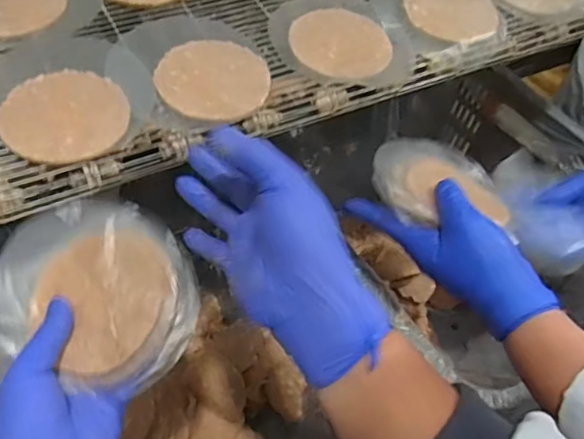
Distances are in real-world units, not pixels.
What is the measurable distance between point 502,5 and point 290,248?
386 mm

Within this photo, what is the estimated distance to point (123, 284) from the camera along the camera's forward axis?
1.196 feet

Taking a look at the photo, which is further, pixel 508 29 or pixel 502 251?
pixel 508 29

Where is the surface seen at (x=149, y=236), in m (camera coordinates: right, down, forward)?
(-0.097, 0.011, 0.381)

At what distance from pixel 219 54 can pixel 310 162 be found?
16.15 inches

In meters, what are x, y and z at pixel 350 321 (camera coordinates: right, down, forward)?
(0.028, 0.051, 0.293)

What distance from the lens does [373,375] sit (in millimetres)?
298

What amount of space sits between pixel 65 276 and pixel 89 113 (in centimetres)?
11.6

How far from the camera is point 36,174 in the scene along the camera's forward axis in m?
0.38

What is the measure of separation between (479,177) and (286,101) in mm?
178

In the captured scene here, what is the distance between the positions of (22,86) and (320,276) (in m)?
0.27

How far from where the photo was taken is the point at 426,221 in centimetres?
44.2

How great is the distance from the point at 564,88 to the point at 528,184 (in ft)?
1.71

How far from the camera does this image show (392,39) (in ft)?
1.64

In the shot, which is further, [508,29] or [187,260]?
[508,29]

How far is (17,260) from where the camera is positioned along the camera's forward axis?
371 mm

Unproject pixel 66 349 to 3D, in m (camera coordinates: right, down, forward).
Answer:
(-0.143, 0.082, 0.353)

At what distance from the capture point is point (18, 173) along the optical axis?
14.71 inches

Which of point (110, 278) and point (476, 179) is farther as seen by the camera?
point (476, 179)

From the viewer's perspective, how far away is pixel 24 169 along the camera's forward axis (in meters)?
0.37

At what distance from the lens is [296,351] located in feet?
1.01

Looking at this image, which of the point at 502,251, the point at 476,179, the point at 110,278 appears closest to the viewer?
the point at 110,278

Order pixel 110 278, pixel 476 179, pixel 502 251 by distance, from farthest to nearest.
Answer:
pixel 476 179
pixel 502 251
pixel 110 278
